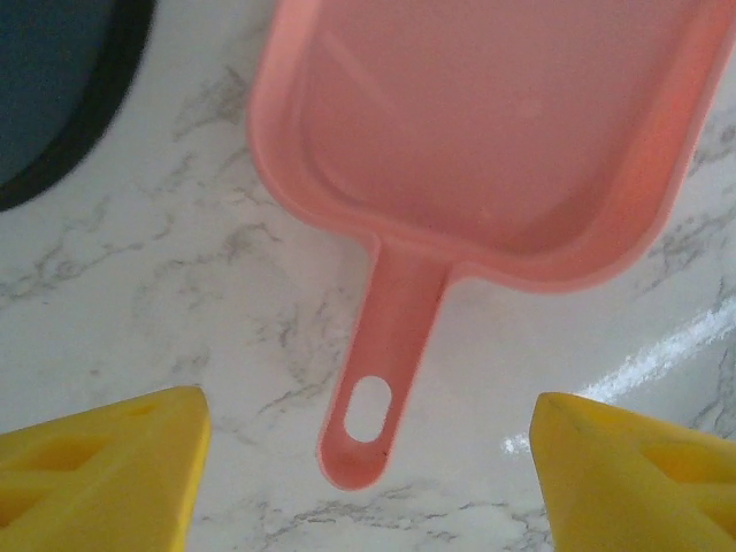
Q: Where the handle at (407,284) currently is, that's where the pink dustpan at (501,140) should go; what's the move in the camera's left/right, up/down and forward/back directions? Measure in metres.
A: left by 0.036, down by 0.052, back by 0.018
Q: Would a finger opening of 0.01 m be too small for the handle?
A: yes
